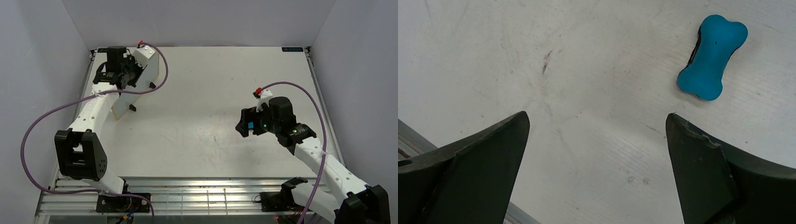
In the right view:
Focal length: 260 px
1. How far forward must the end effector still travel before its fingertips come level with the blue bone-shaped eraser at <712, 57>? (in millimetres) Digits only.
80
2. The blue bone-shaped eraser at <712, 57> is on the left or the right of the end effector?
right
